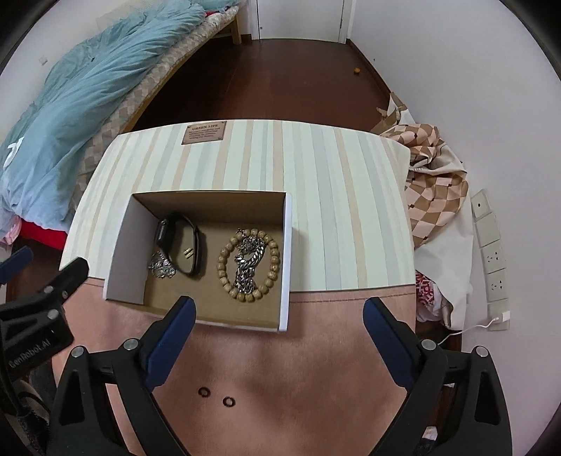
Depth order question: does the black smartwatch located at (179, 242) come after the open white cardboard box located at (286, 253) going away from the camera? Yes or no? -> Yes
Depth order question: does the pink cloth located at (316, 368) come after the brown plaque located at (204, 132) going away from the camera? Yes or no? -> No
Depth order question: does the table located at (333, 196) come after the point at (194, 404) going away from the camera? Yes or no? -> Yes
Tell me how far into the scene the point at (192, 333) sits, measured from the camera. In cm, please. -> 21.3cm
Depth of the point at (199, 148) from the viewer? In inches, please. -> 12.0in
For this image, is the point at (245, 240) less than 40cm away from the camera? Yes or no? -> Yes
